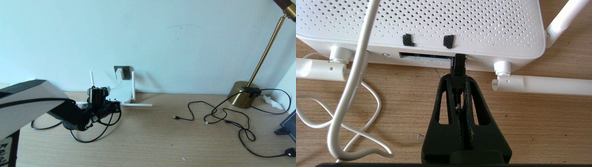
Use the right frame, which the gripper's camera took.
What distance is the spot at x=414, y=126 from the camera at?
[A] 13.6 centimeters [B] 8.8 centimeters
[A]
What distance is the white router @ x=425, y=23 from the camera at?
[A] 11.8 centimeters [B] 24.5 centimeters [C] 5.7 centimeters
[A]
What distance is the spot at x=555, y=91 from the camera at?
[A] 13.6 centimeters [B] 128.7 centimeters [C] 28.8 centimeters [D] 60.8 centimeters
[A]
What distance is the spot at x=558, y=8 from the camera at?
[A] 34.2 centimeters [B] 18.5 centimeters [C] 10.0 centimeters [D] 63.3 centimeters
[B]
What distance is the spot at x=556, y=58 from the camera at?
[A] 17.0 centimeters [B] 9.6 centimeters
[A]
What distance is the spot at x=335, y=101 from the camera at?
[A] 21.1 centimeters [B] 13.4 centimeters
[B]
